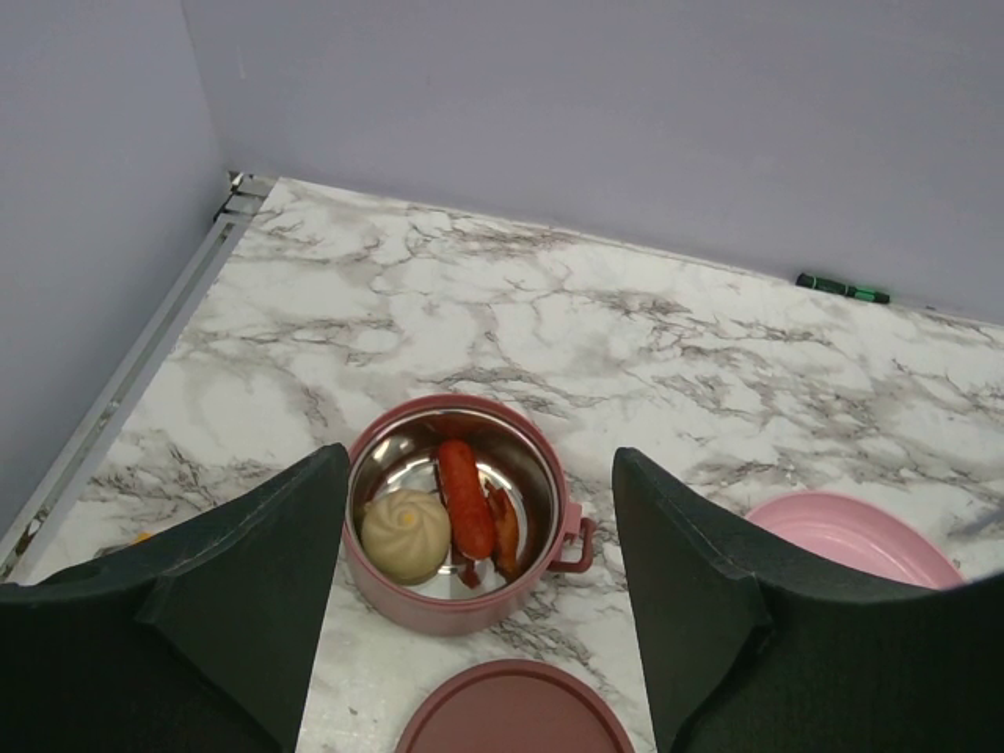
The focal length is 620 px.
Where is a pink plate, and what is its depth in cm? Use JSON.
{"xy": [838, 526], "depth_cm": 47.1}
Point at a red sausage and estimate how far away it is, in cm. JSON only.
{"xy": [465, 501], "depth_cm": 41.5}
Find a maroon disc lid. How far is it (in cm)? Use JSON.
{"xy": [513, 705], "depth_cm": 37.2}
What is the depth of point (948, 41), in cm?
46.7
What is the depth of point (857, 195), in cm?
57.6
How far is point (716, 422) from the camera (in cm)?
52.5
